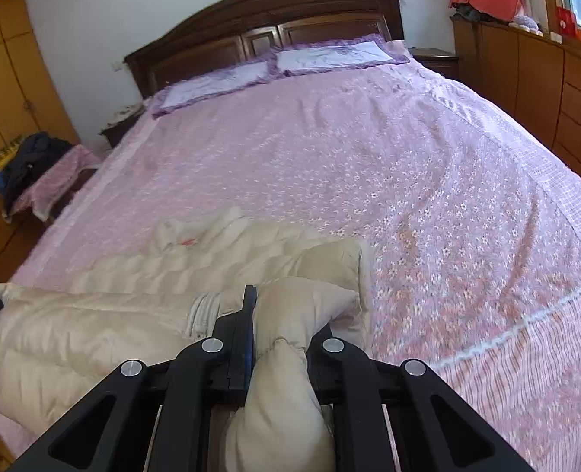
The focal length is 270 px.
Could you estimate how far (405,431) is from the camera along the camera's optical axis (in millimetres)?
57

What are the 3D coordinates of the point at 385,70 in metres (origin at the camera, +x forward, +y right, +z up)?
(1.110, 0.489, 0.813)

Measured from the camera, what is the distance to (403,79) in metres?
0.96

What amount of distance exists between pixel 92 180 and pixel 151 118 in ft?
1.69

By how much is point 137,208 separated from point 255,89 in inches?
34.80

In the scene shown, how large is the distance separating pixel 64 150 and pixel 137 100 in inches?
28.61

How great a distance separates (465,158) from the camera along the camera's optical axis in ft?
1.57

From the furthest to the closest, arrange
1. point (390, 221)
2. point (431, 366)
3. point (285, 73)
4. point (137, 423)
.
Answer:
1. point (285, 73)
2. point (390, 221)
3. point (431, 366)
4. point (137, 423)

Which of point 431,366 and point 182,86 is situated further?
point 182,86

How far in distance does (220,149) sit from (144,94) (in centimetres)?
150.6

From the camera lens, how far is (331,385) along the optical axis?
70 millimetres

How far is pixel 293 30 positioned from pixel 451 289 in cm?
183.0

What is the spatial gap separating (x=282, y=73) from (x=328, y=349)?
4.793 feet

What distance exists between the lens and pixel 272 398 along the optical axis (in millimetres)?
66

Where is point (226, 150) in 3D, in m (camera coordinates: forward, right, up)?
(0.704, -0.172, 0.235)

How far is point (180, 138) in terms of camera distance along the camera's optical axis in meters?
0.89

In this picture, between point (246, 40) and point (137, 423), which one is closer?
point (137, 423)

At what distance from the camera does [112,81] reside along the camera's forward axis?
5.054 ft

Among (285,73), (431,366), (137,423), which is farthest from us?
(285,73)

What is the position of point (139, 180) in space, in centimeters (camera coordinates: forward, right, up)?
(72.2, -45.5, 17.0)

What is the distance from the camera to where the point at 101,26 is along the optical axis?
1186 mm

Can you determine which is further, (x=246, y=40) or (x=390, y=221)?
(x=246, y=40)

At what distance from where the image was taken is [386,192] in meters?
0.45
